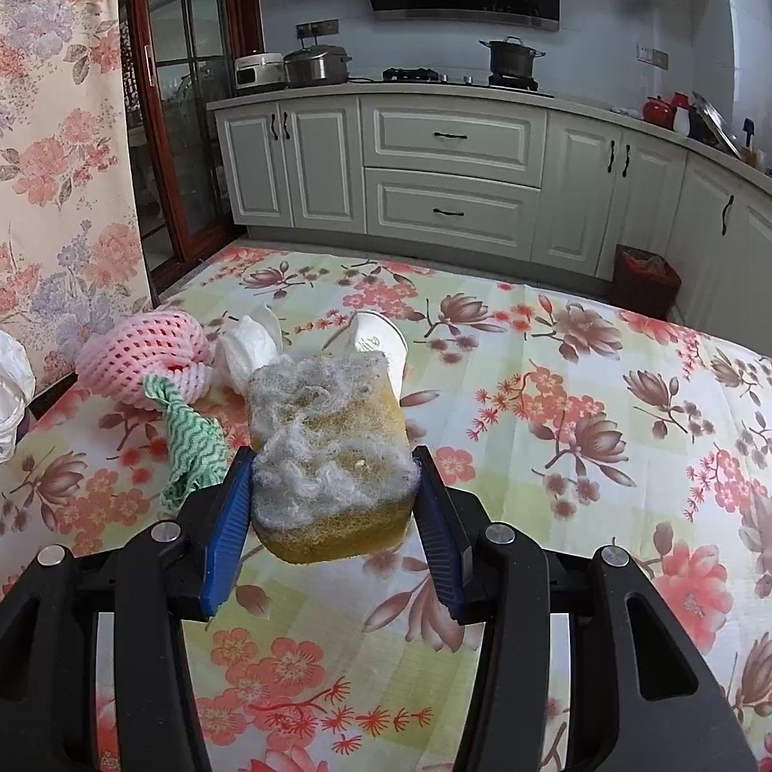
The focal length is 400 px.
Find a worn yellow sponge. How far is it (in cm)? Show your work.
Position in the image: (335, 468)
Endpoints: (254, 465), (408, 448)
Size in pixels = √((408 - 254)² + (465 - 448)²) = 155 px
Real size ≈ 4.4 cm
Depth = focal length · real size / size in pixels = 400 · 4.4 / 155 = 11.4 cm
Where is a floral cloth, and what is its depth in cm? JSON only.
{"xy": [592, 424], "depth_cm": 24.1}
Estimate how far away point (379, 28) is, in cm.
148.6
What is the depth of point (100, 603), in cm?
5.9
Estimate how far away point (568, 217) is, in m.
1.280
